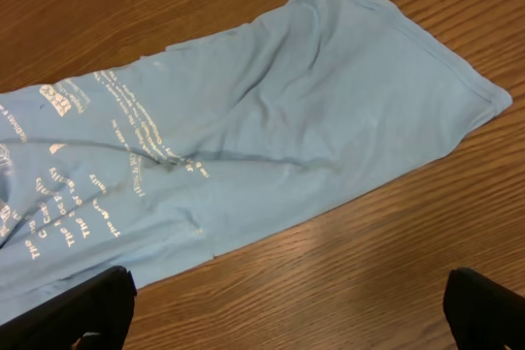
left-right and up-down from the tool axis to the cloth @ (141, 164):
15 centimeters to the left / 7 centimeters down.
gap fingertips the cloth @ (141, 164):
29 centimeters.
